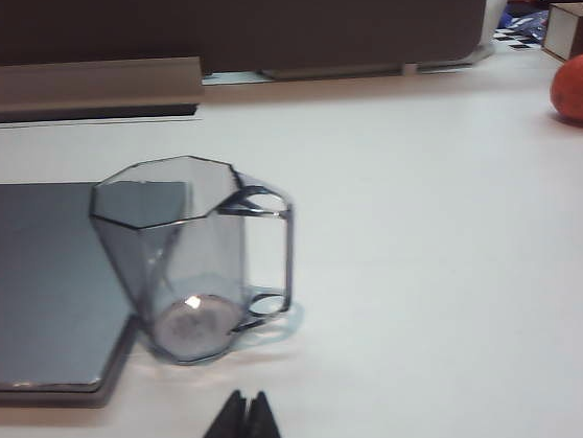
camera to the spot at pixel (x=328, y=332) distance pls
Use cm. 29.9 centimeters.
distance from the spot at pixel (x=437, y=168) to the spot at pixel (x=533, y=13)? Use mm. 725 millimeters.
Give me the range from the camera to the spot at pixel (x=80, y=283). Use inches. 12.7 inches.
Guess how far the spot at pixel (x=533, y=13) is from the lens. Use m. 0.992 meters.
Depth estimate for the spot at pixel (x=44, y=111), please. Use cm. 69.8 centimeters.
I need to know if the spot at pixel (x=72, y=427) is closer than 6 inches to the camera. No.
